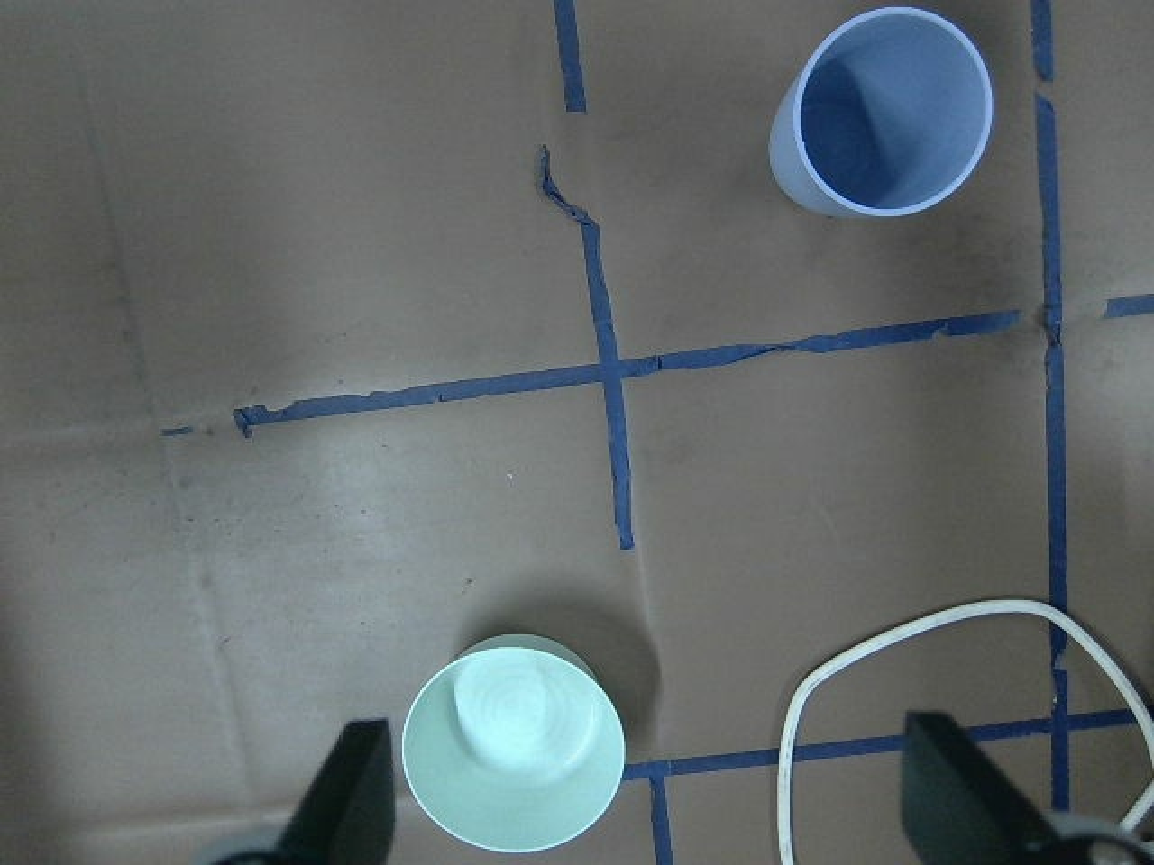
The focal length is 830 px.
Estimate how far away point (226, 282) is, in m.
0.445
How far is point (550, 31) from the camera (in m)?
0.421
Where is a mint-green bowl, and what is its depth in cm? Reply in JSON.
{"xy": [516, 741], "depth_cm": 48.9}
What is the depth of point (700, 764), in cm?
49.3
